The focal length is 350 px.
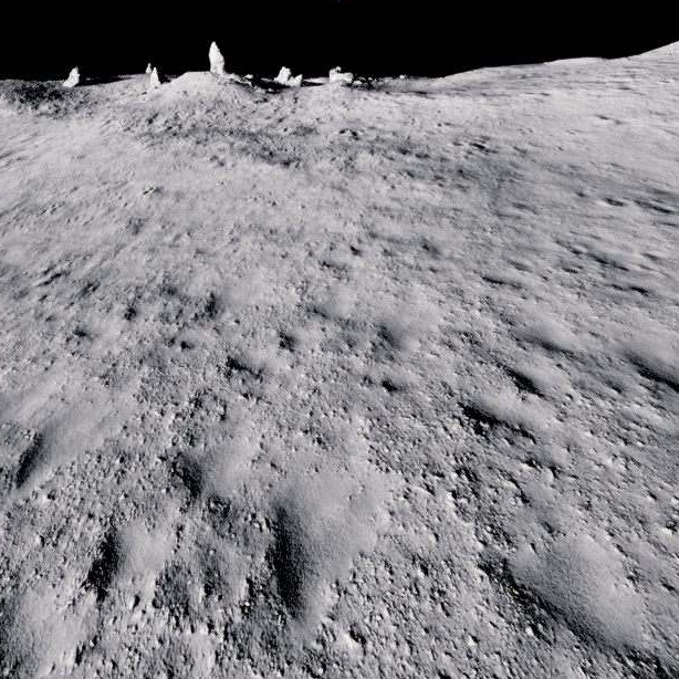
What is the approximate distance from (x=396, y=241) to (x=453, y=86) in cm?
3346

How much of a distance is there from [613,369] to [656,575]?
10.1 ft

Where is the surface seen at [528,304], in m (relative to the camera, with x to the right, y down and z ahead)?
(3.80, -0.70, 7.12)

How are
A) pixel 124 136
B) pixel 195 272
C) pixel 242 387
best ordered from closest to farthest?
pixel 242 387
pixel 195 272
pixel 124 136

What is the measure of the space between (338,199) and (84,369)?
9893 mm

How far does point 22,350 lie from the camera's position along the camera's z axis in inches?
291

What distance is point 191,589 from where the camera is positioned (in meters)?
3.51

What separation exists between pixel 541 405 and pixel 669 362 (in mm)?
2414

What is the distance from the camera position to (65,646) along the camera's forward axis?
3.23 metres

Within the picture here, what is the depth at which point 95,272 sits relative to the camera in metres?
10.3

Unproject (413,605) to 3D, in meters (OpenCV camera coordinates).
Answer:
(0.67, 2.43, 3.24)

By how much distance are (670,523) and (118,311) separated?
10.1 m

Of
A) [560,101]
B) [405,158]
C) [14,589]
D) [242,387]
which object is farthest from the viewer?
[560,101]

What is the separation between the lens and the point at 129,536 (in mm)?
4000

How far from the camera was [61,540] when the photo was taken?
4.04 meters

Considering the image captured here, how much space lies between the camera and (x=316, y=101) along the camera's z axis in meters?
34.1

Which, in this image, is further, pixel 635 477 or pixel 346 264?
pixel 346 264

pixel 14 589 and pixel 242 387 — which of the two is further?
pixel 242 387

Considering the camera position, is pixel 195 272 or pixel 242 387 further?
pixel 195 272

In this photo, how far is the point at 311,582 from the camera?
3.47 meters

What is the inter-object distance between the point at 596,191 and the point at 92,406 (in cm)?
1516

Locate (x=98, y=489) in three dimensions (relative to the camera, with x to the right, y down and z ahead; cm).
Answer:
(-308, 192, 453)

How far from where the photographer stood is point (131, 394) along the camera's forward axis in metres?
5.95
